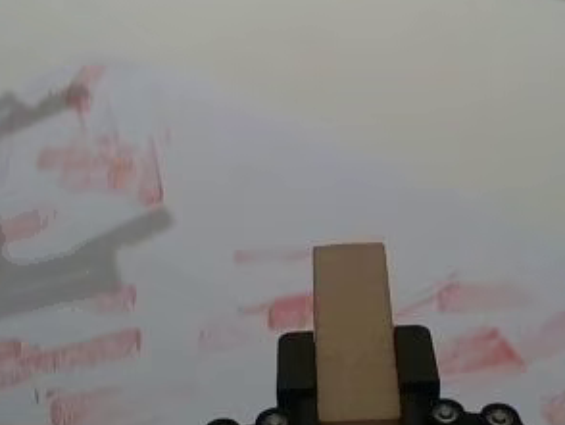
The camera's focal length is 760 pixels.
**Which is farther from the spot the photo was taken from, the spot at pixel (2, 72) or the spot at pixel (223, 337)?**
The spot at pixel (2, 72)

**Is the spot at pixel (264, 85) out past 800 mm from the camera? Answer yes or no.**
No

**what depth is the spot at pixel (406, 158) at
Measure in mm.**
342 mm

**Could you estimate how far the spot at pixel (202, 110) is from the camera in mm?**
367 mm

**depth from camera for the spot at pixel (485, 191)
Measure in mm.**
333 mm

